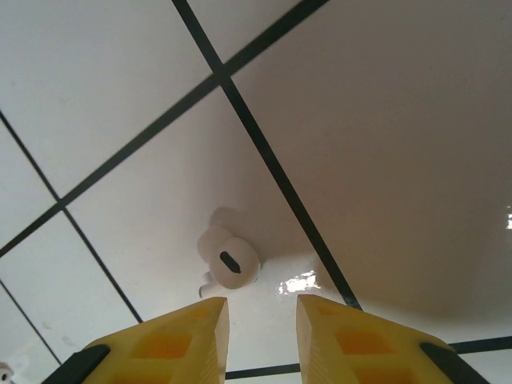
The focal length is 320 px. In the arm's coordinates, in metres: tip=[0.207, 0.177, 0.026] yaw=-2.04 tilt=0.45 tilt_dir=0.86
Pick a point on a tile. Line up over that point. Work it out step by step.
Tile: pixel (376, 152)
Where the gripper would land: (280, 284)
Gap right in the image ≈ 0.026 m
Gap up in the image ≈ 0.047 m
Image right, in the arm's axes = (cos(yaw), sin(yaw)) = (cos(-2.04), sin(-2.04)) = (-0.452, -0.892)
Image up, in the arm's axes = (-sin(yaw), cos(yaw)) = (0.892, -0.452)
Move = gap right · image right + gap up · image up = 0.026 · (-0.452, -0.892) + 0.047 · (0.892, -0.452) = (0.030, -0.044) m
Target = tip + move = (0.207, 0.177) + (0.030, -0.044) = (0.237, 0.133) m
Length of the move = √(0.030² + (-0.044)²) = 0.053 m
Lined up before moving (within 0.02 m)? 0.053 ≥ 0.02, so no
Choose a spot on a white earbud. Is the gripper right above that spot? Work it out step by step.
White earbud: pixel (230, 261)
Where the gripper would land: (280, 284)
Gap right in the image ≈ -0.013 m
Gap up in the image ≈ 0.012 m
Image right, in the arm's axes = (cos(yaw), sin(yaw)) = (cos(-2.04), sin(-2.04)) = (-0.452, -0.892)
Image up, in the arm's axes = (-sin(yaw), cos(yaw)) = (0.892, -0.452)
Move = gap right · image right + gap up · image up = -0.013 · (-0.452, -0.892) + 0.012 · (0.892, -0.452) = (0.017, 0.006) m
Target = tip + move = (0.207, 0.177) + (0.017, 0.006) = (0.224, 0.183) m
Length of the move = √(0.017² + 0.006²) = 0.018 m
Lined up (within 0.02 m)? 0.018 < 0.02, so yes
